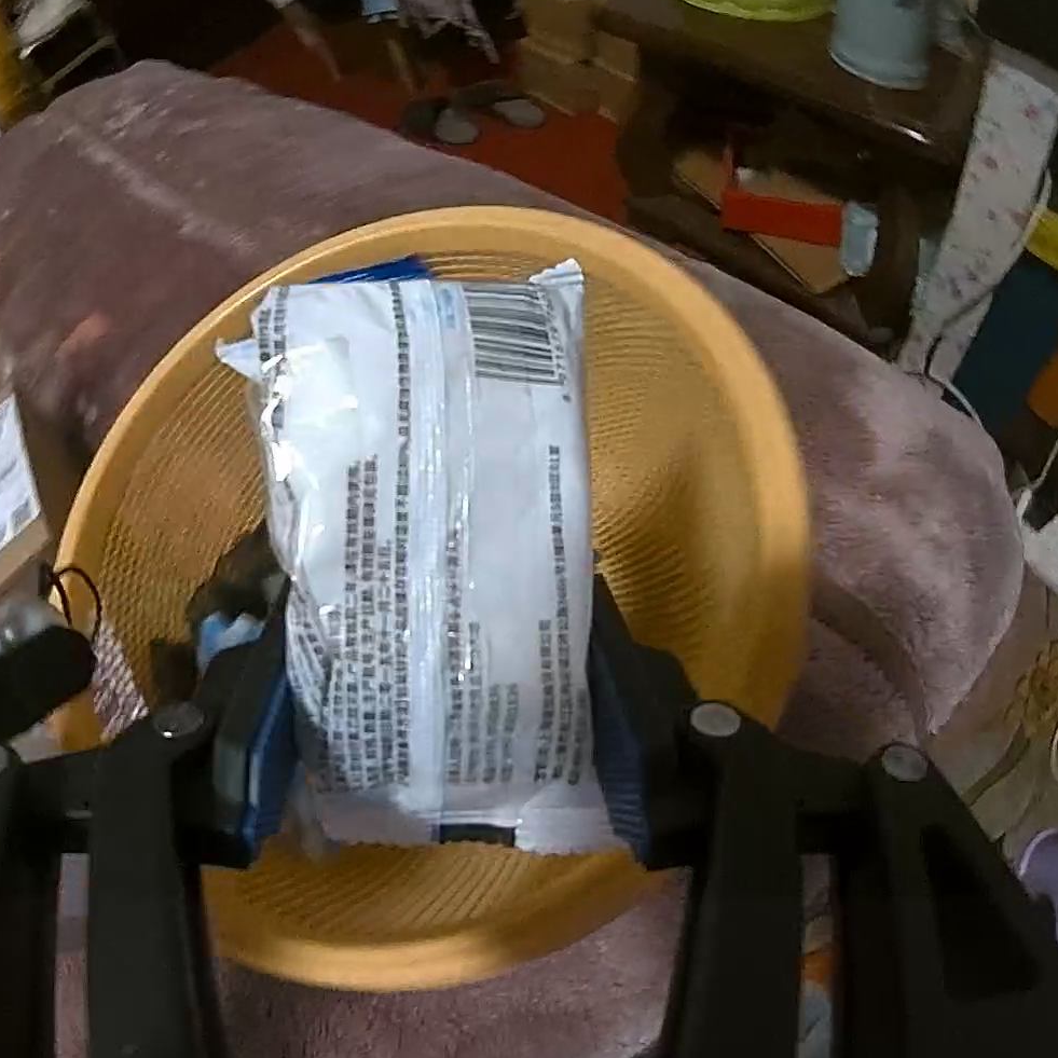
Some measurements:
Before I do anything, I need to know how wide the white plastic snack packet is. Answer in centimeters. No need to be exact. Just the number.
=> 4
